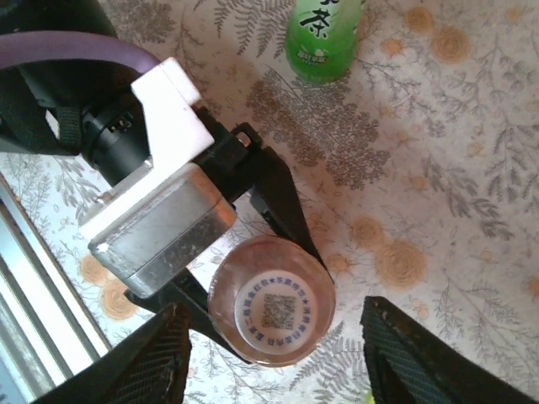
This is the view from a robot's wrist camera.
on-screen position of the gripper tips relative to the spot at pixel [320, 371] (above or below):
above
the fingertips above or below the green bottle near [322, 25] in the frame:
below
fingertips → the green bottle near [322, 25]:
22.1 cm
